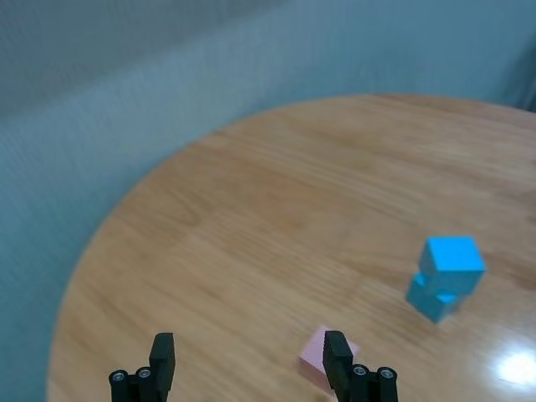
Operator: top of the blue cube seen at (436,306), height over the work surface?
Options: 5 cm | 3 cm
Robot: 3 cm
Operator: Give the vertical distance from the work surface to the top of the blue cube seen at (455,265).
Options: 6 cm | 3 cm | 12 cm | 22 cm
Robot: 6 cm
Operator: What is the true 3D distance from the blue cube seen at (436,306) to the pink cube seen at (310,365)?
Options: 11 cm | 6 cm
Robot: 11 cm
